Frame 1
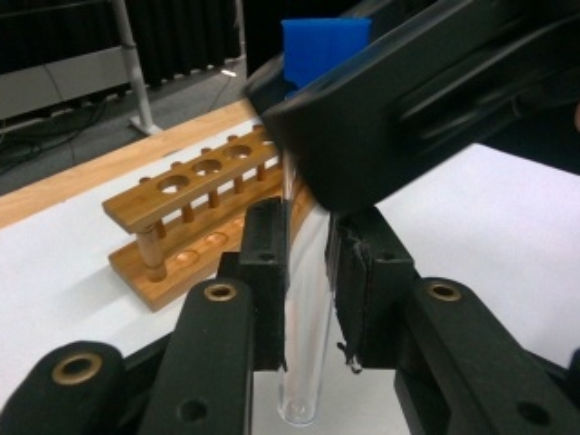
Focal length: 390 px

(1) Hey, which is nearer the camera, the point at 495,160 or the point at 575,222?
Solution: the point at 575,222
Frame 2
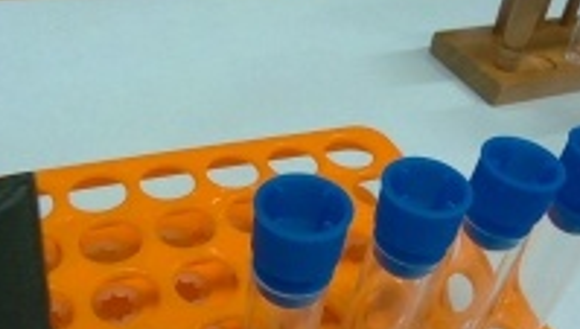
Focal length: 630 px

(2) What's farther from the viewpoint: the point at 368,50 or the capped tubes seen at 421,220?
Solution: the point at 368,50
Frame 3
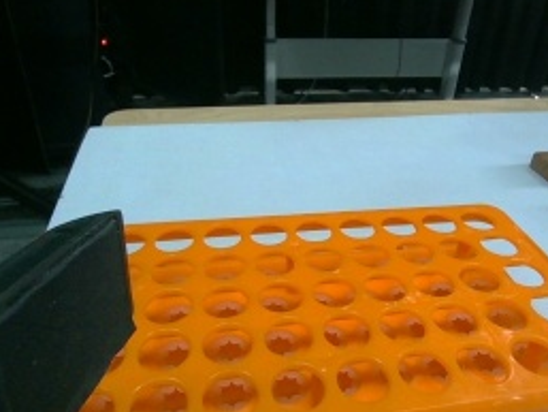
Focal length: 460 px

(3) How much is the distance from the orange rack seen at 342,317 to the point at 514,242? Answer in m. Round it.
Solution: approx. 0.11 meters
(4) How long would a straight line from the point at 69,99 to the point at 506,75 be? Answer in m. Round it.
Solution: approx. 2.17 meters
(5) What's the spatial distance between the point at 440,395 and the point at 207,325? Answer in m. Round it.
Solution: approx. 0.09 meters
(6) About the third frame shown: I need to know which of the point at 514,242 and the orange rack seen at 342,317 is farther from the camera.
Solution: the point at 514,242
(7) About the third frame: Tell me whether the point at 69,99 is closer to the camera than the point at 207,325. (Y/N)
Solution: N
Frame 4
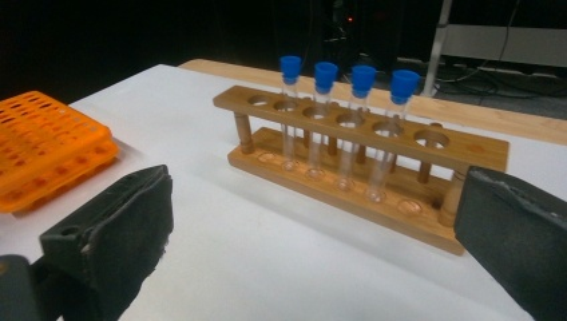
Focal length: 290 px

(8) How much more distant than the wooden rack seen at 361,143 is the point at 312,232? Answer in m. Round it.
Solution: approx. 0.04 meters
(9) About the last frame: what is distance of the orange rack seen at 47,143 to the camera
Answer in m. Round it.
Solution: approx. 0.32 meters
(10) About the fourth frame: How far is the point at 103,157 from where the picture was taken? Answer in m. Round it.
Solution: approx. 0.34 meters
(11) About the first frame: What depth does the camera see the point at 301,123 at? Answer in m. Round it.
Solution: approx. 0.07 meters
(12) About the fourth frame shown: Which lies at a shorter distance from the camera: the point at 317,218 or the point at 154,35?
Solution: the point at 317,218
